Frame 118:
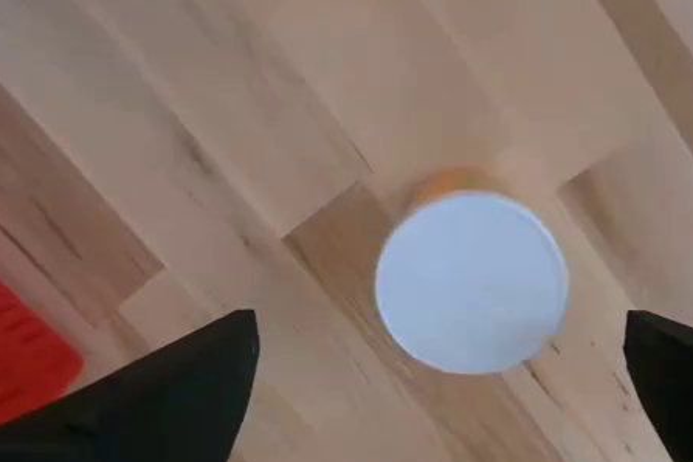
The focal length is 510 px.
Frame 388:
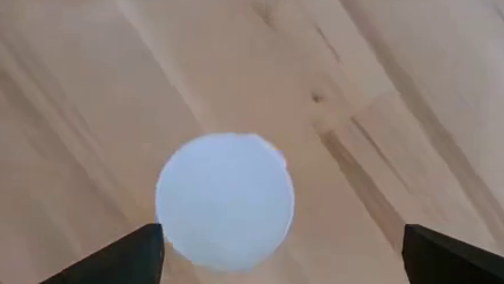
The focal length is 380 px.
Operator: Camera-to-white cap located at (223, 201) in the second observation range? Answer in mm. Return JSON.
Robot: {"estimate_mm": 119}
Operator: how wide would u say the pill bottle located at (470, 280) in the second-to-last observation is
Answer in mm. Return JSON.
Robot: {"estimate_mm": 45}
